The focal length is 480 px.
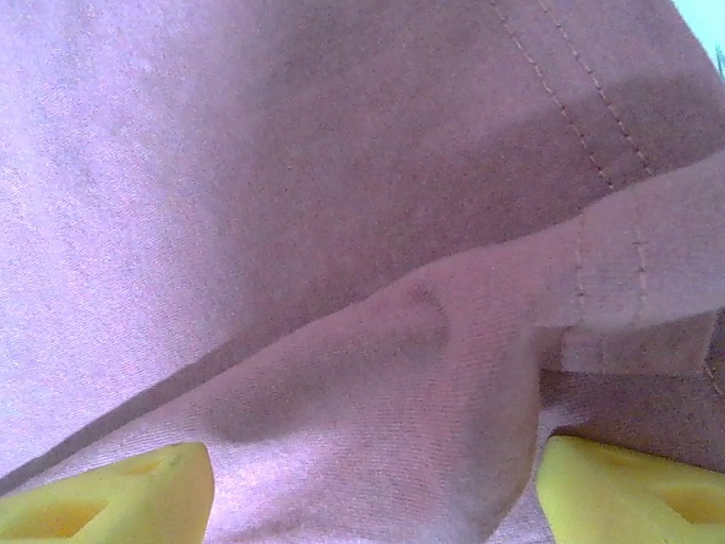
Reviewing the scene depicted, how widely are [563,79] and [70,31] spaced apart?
110 millimetres

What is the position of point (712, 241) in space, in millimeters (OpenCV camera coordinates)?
(47, -4, 62)

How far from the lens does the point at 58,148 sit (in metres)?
0.120

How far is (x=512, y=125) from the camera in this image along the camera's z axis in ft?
0.273

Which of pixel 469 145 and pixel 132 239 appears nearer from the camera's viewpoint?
pixel 469 145

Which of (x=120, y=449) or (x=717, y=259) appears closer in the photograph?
(x=717, y=259)

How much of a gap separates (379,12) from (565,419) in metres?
0.081

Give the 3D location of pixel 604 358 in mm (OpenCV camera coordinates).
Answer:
(39, 14, 76)

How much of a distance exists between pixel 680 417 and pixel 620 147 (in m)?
0.046

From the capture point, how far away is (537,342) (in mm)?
77

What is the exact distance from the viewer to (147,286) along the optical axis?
11.7 centimetres

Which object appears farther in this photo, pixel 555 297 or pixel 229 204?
pixel 229 204

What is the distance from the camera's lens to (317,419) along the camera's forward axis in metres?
0.093

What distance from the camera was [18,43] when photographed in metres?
0.119

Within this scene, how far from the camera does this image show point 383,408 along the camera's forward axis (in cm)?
8.8

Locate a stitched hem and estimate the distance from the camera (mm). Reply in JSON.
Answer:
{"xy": [605, 123], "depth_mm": 78}

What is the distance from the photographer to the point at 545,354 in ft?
0.256
